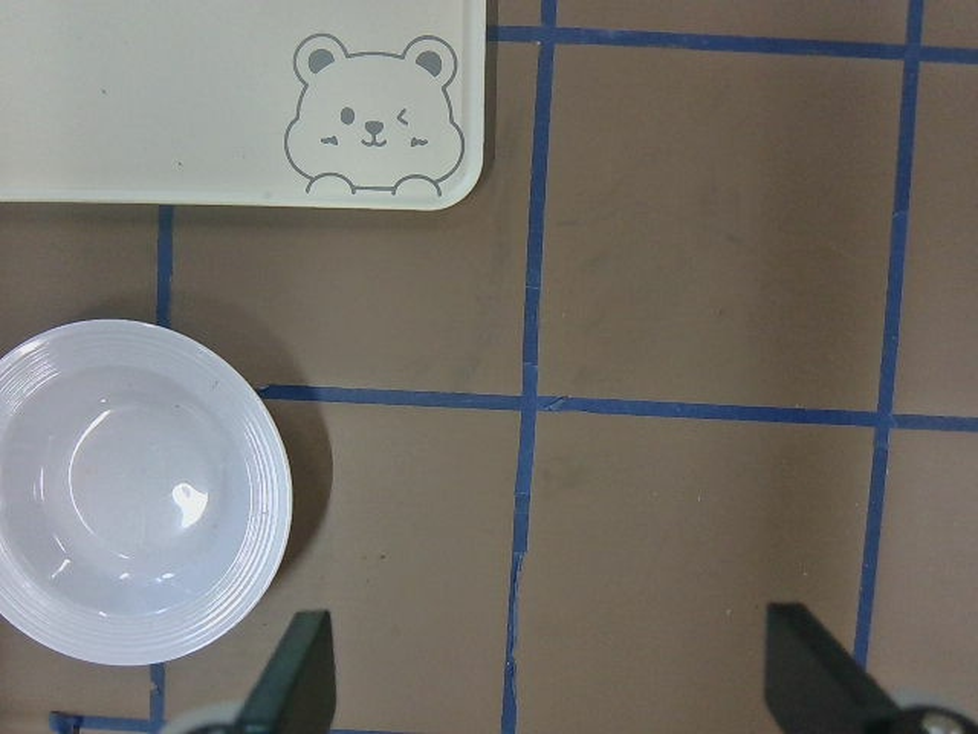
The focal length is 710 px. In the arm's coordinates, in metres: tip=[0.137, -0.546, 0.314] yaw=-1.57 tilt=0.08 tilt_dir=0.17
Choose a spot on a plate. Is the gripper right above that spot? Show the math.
Plate: at (147, 485)
Going straight down, the gripper lands at: (518, 446)
Gap right in the image ~ -0.251 m
Gap up in the image ~ -0.022 m
Image right, in the arm's axes = (cos(yaw), sin(yaw)) = (cos(-1.57), sin(-1.57)) = (0.001, -1.000)
Image up, in the arm's axes = (-sin(yaw), cos(yaw)) = (1.000, 0.001)
Move = gap right * image right + gap up * image up = -0.251 * (0.001, -1.000) + (-0.022) * (1.000, 0.001) = (-0.022, 0.251) m
New position = tip + move = (0.137, -0.546) + (-0.022, 0.251) = (0.115, -0.295) m
Length of the move = sqrt((-0.022)**2 + 0.251**2) = 0.252 m
Lined up (within 0.02 m)? 0.252 >= 0.02, so no
